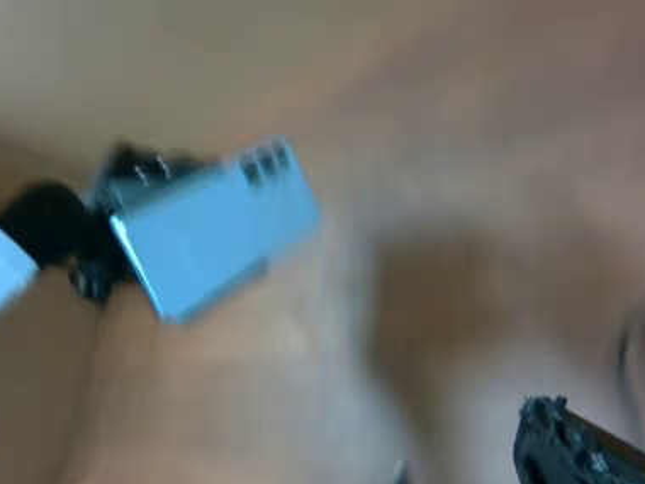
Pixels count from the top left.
The spot at pixel <374, 133> is how far from the camera? Tell me briefly. 59.7 centimeters from the camera.
Measure the straight-line distance from the spot at pixel <70, 399> to the spot at pixel <426, 75>. Answer in a sentence. The distance is about 82.4 centimeters.
How far from the camera would you say the spot at pixel <296, 399> is? Tell me briefly. About 55.7 centimeters from the camera.
Which of these is closer to the viewer: the spot at pixel <70, 399> or the spot at pixel <426, 75>? Answer in a sentence. I'd say the spot at pixel <426, 75>.
how far between the spot at pixel <340, 0> and the spot at pixel <353, 167>
Tell me briefly. 20.8 centimeters or so.
The spot at pixel <340, 0> — depth? Tell me briefly. 64.6 centimeters, roughly.
